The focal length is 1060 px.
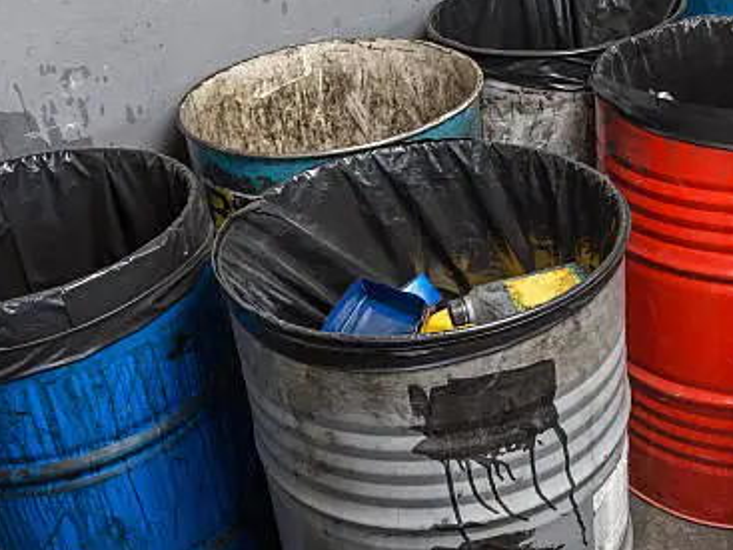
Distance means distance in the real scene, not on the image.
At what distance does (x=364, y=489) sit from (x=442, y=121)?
77 centimetres

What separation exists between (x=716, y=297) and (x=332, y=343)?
38.2 inches

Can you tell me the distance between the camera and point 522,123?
2.34 m

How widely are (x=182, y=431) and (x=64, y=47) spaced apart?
2.68 feet

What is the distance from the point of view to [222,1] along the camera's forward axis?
90.4 inches

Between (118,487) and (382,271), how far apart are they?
581 millimetres

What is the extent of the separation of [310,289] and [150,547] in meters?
0.51

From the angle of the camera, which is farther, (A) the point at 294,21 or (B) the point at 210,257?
(A) the point at 294,21

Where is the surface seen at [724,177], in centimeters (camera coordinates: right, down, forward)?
(64, -17, 187)

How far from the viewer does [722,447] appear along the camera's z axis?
2.16m

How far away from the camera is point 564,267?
173cm

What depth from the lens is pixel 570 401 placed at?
143cm

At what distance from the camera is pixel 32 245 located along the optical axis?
2.04 metres

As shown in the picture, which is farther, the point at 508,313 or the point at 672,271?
the point at 672,271

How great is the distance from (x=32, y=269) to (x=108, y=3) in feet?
1.79

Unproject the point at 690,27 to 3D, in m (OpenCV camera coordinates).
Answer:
(0.69, -0.53, 2.23)

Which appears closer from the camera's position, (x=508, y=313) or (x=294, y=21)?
(x=508, y=313)

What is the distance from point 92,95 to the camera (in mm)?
2162

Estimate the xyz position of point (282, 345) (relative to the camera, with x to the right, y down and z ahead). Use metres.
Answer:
(-0.11, 0.09, 1.40)

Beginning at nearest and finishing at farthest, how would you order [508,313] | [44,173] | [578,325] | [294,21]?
[578,325], [508,313], [44,173], [294,21]

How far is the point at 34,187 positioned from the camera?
1990mm

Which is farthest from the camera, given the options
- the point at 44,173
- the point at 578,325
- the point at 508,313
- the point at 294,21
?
the point at 294,21

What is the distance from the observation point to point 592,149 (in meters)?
2.36
